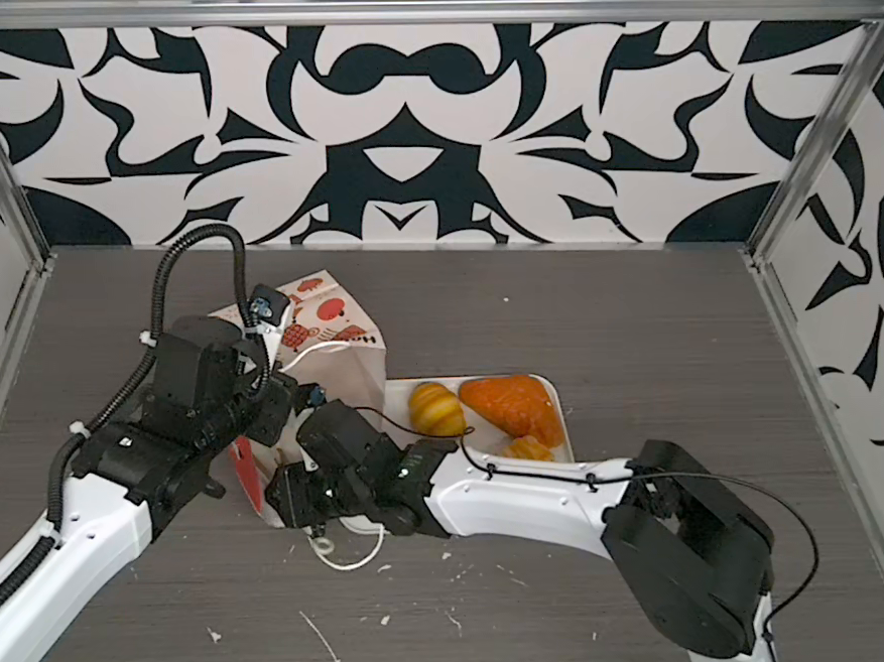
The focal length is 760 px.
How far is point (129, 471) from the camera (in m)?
0.556
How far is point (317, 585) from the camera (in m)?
0.887
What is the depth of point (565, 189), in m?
1.203
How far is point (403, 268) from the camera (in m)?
1.250
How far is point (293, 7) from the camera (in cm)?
95.3
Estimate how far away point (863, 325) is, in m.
1.012
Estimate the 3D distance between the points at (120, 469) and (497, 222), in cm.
83.8
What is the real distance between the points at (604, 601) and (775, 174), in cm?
71.2
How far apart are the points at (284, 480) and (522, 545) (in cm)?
31.8
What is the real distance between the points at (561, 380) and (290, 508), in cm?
45.9
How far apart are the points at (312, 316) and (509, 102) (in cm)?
42.8
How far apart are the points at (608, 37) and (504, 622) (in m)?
0.746
